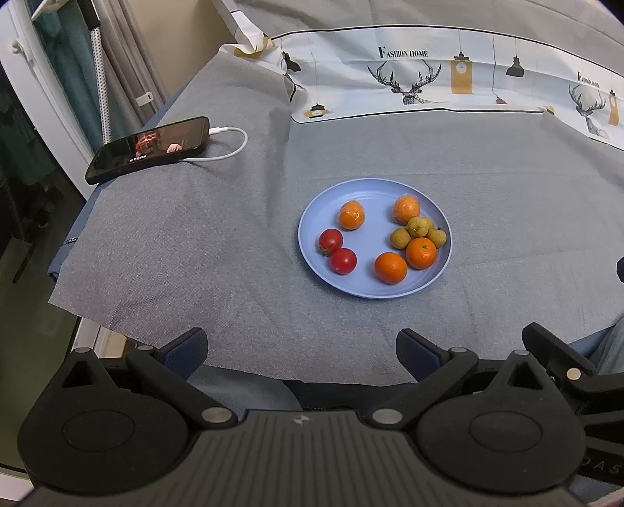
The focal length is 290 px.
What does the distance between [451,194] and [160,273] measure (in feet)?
1.386

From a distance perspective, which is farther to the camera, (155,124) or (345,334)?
(155,124)

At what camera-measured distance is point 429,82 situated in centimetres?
59.0

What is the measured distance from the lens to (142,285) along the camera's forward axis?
0.217 metres

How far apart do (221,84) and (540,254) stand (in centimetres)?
56.0

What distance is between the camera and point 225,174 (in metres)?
0.328

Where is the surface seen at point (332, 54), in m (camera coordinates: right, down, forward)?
(0.068, -0.494, 0.568)

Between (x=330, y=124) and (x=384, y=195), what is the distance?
0.846 ft

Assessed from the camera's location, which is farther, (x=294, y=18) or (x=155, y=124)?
(x=294, y=18)

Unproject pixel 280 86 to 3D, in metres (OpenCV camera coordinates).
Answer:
(-0.044, -0.318, 0.461)

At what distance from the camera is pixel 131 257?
223 mm

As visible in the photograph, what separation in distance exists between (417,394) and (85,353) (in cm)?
10.8

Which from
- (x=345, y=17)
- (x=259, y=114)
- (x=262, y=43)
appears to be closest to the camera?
(x=259, y=114)

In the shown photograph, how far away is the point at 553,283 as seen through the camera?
294 millimetres

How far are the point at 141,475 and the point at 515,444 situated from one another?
7.6 cm

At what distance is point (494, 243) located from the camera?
13.81 inches

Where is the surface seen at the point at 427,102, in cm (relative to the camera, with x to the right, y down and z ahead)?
(29.7, -38.3, 58.1)

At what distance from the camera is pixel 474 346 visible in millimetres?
282

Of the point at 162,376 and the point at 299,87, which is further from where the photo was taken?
the point at 299,87

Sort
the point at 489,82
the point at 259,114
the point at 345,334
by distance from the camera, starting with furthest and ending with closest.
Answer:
the point at 489,82 > the point at 259,114 > the point at 345,334

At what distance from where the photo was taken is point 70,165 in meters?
0.742

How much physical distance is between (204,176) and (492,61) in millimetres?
754

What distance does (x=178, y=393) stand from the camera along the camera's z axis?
0.067 meters
